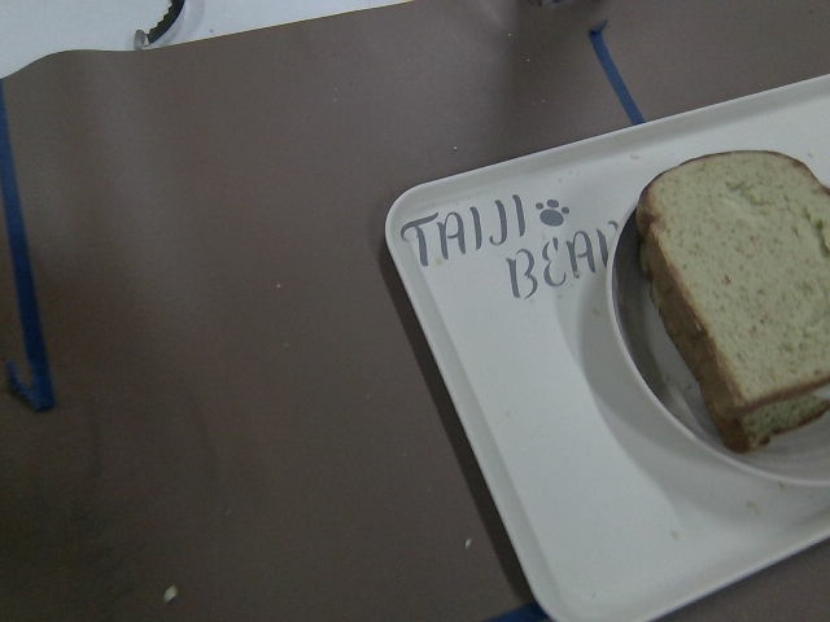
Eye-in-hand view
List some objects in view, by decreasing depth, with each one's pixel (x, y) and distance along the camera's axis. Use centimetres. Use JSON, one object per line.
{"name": "blue tape strip", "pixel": [597, 38], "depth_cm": 43.4}
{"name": "bread slice", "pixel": [735, 248], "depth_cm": 32.5}
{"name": "white tray", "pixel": [608, 512], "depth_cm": 31.5}
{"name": "blue tape strip", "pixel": [39, 394], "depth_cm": 31.2}

